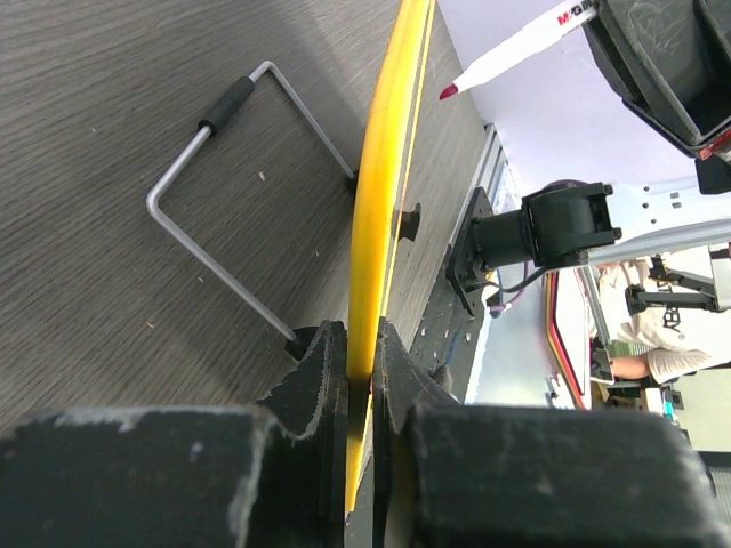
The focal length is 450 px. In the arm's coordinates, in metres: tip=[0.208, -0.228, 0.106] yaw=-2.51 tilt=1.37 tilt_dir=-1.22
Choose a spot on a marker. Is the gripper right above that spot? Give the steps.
Marker: at (549, 27)
Where the gripper would land: (184, 360)
Gap right in the image: about 0.010 m
Gap up in the image: about 0.095 m
Image right, in the arm's axes = (cos(yaw), sin(yaw)) = (cos(-2.51), sin(-2.51)) = (-0.807, -0.590)
Image up, in the arm's axes = (-sin(yaw), cos(yaw)) = (0.590, -0.807)
Move = gap right * image right + gap up * image up = 0.010 * (-0.807, -0.590) + 0.095 * (0.590, -0.807) = (0.048, -0.083) m
New position = tip + move = (0.208, -0.228) + (0.048, -0.083) = (0.256, -0.311) m
Distance to move = sqrt(0.048^2 + (-0.083)^2) = 0.096 m
Lined up (within 0.02 m)? 0.096 >= 0.02, so no
